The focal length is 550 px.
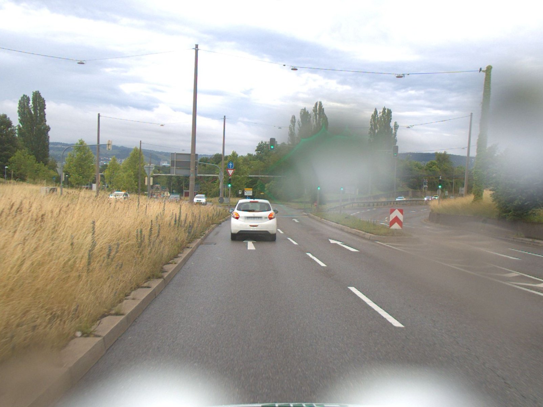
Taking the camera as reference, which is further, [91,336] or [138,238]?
[138,238]

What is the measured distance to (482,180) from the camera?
36391 mm

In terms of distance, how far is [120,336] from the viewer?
596cm

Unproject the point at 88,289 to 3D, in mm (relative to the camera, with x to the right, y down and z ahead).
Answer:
(-2175, 970, 6541)

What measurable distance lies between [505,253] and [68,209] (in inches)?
534

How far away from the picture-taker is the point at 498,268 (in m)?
12.9

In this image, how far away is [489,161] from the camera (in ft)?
119

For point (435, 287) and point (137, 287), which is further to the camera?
point (435, 287)

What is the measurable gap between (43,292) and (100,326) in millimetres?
674

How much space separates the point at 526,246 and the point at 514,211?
26.4 feet

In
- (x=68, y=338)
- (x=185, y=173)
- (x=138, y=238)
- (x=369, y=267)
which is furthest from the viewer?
(x=185, y=173)

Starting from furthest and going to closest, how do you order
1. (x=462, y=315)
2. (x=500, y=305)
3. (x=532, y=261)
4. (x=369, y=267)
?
(x=532, y=261)
(x=369, y=267)
(x=500, y=305)
(x=462, y=315)

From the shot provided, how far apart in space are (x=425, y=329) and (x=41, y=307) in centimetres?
436

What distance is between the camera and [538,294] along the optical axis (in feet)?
30.5

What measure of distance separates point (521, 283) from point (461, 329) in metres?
4.67

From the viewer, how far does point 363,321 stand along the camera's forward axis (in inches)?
276

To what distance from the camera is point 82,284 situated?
638cm

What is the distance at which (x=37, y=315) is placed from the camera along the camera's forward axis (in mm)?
4661

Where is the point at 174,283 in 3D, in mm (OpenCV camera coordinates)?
(-1728, 1355, 9818)

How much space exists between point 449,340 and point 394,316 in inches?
44.3

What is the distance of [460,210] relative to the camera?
134 ft

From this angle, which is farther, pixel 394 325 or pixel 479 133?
pixel 479 133

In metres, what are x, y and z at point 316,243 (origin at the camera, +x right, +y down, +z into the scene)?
(1.53, 1.29, 18.56)
